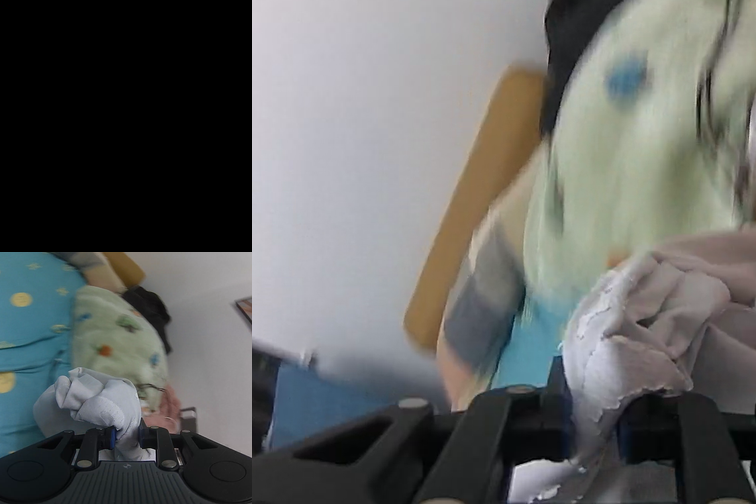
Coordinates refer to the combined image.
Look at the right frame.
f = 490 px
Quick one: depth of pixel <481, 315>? Roughly 1.05 m.
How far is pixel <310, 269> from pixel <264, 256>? Roughly 0.16 m.
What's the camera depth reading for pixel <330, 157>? Roughly 1.32 m.
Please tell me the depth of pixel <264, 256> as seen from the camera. Roughly 1.43 m.
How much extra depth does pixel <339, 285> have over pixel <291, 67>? Roughly 0.27 m.
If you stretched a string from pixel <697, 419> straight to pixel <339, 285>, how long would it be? Roughly 1.51 m.
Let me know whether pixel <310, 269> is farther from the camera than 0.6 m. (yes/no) Yes.
